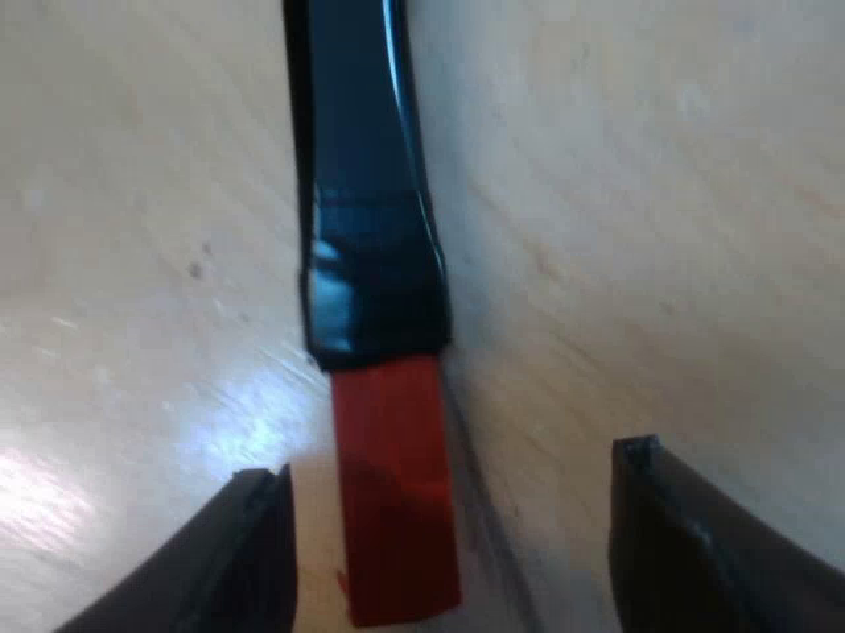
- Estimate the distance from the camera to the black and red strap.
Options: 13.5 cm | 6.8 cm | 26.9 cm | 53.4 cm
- 13.5 cm
